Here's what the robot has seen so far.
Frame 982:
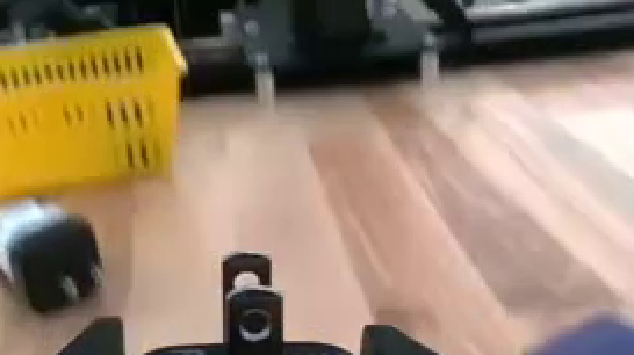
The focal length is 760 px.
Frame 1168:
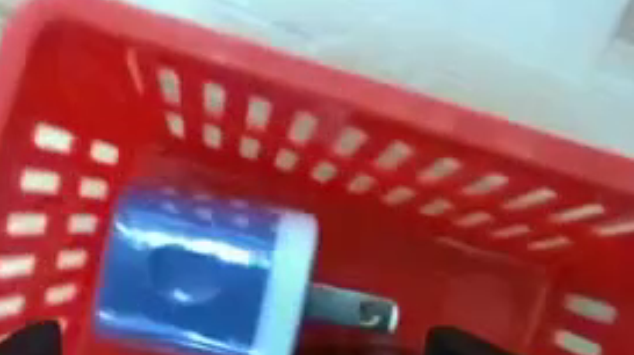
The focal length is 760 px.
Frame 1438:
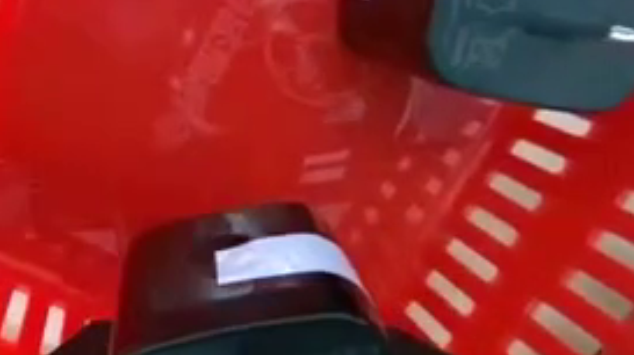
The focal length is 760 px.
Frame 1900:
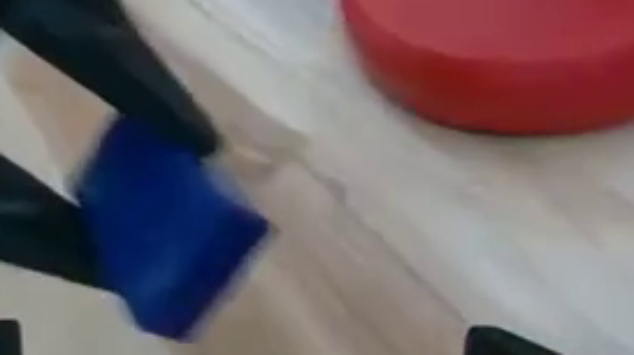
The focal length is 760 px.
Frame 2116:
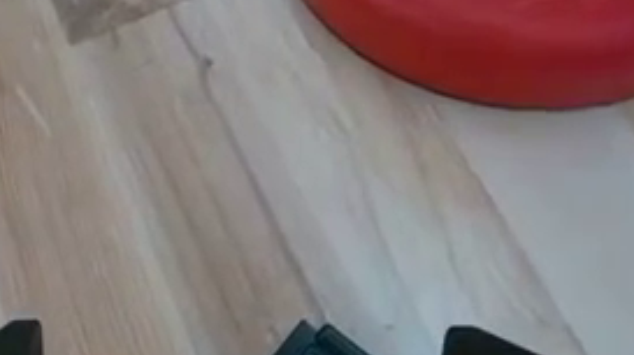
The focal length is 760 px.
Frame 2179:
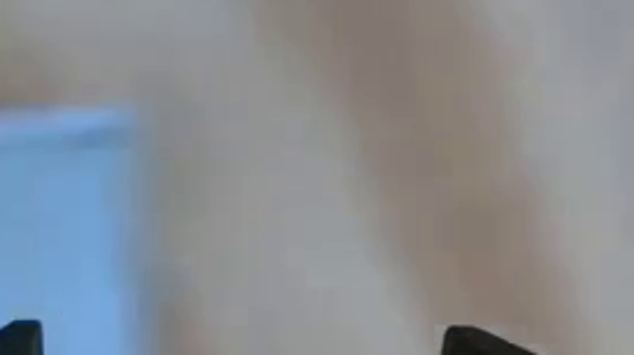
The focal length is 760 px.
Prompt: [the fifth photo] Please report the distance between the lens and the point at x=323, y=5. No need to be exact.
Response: The point at x=323, y=5 sits about 22 centimeters away.

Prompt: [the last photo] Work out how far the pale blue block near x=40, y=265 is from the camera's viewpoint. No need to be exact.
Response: 12 centimeters from the camera.

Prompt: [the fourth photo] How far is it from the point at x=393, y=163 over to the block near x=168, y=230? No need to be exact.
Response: It's about 12 centimeters.

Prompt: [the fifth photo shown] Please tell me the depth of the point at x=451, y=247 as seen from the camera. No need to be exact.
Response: 20 centimeters.

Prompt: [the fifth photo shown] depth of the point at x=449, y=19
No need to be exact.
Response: Its depth is about 21 centimeters.

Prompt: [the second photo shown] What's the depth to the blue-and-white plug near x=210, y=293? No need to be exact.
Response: Estimated at 11 centimeters.

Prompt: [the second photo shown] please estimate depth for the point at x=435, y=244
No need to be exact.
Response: Looks like 15 centimeters.

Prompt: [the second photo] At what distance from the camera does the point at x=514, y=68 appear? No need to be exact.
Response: I'd say 16 centimeters.

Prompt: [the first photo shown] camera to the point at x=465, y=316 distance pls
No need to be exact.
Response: I'd estimate 26 centimeters.

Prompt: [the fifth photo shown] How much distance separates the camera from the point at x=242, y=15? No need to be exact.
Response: I'd say 23 centimeters.

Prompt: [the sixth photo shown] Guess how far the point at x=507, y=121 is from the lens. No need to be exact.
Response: Roughly 17 centimeters.

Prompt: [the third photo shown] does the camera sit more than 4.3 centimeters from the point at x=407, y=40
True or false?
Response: true

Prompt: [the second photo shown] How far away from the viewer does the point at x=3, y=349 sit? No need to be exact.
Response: Around 9 centimeters.

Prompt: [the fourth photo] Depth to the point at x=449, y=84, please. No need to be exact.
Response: The point at x=449, y=84 sits about 24 centimeters away.

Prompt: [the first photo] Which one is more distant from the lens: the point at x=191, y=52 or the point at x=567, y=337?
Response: It would be the point at x=191, y=52.

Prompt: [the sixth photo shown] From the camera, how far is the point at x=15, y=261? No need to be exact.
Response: Roughly 12 centimeters from the viewpoint.

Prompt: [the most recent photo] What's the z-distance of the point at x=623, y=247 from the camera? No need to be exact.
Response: About 19 centimeters from the camera.

